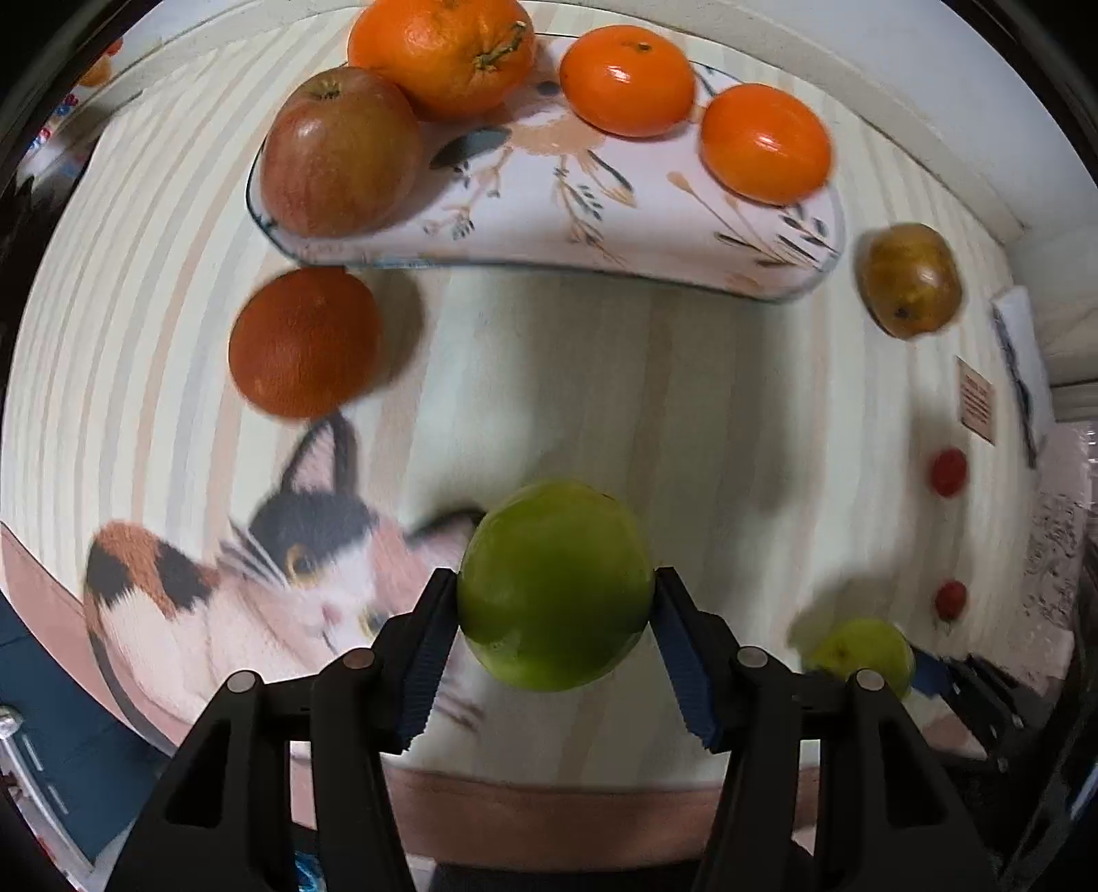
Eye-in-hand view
In a right-to-left scan of the image, is the red apple at (341, 162) met before or after the midpoint?
1. before
2. after
2. after

If the green fruit at (554, 583) slides left in the image, does the sideways gap between it and the red apple at (341, 162) get smaller?
1. yes
2. no
1. yes

